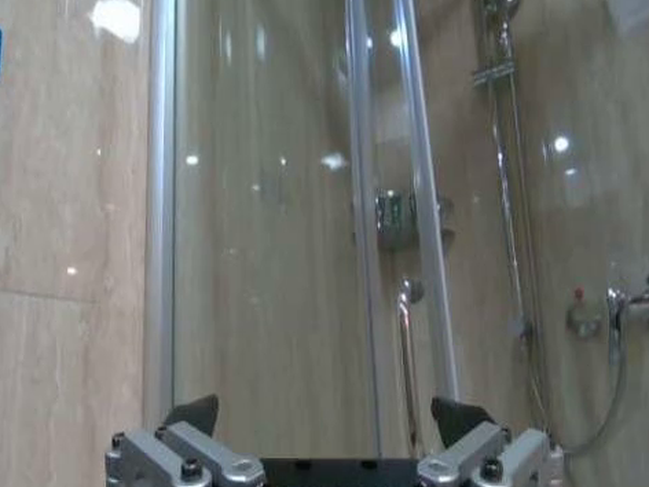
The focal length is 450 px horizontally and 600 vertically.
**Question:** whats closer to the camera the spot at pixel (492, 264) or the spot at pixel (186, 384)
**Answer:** spot at pixel (186, 384)

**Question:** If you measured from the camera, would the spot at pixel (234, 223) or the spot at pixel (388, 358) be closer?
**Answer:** spot at pixel (388, 358)

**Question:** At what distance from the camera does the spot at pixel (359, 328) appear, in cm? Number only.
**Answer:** 54.1

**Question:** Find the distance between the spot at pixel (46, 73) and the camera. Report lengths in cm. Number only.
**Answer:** 64.9

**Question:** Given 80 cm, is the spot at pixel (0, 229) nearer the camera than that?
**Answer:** Yep.

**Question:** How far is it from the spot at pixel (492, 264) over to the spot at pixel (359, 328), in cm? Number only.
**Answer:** 88.0

